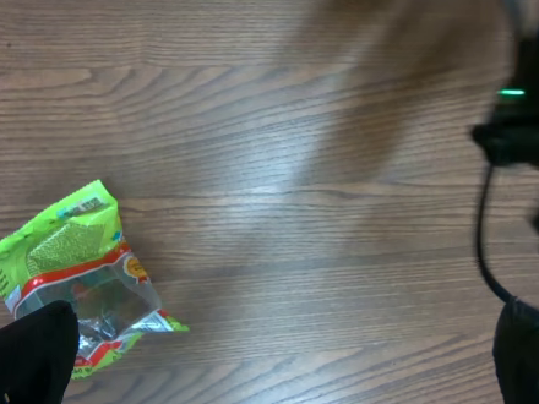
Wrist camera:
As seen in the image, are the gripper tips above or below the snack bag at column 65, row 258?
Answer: below
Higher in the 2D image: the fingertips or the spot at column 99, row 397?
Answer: the fingertips
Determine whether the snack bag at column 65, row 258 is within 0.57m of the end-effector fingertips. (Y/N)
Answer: Y
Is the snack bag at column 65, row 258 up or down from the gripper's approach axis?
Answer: down
